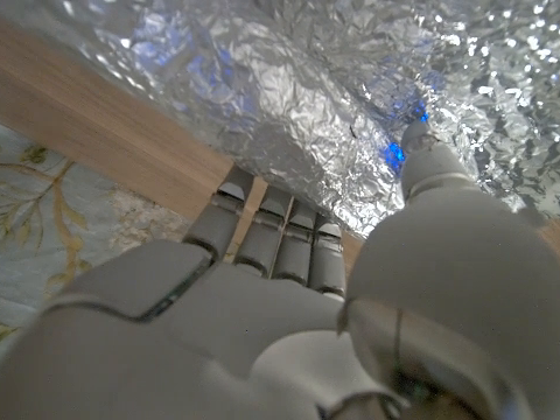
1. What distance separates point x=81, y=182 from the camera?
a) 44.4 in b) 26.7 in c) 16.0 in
c
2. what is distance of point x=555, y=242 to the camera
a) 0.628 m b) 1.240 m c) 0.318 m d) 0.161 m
d
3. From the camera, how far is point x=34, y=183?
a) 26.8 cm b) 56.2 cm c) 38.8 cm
c
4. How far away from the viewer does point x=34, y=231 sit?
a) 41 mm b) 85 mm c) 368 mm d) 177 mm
c
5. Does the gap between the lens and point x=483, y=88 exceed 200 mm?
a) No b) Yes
a
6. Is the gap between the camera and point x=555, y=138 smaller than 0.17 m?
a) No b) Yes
b
